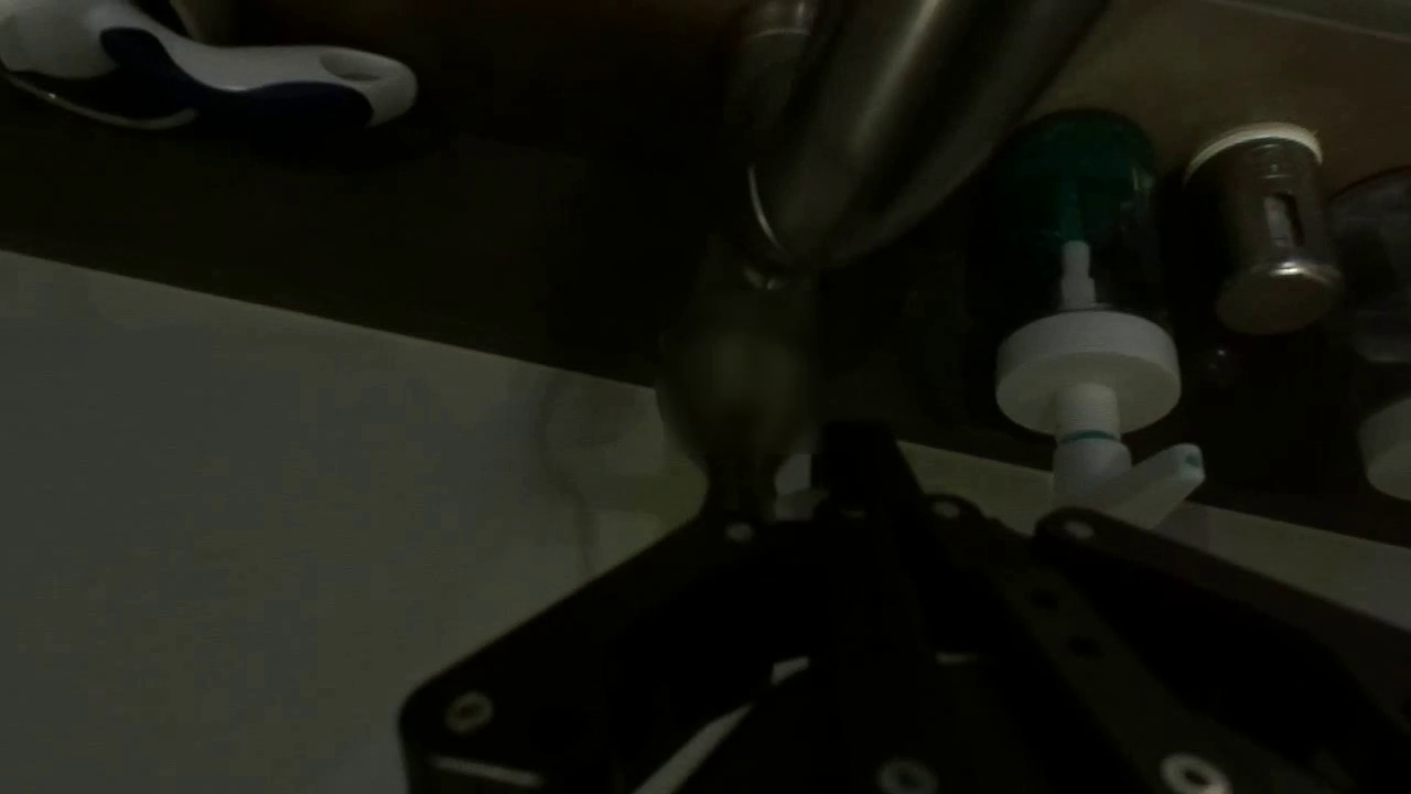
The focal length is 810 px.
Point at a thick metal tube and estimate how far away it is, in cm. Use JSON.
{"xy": [933, 70], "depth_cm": 10.4}
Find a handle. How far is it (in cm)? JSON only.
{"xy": [277, 86], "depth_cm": 30.8}
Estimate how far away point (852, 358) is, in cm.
35.4
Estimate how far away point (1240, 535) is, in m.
0.355
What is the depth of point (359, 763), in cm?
7.9
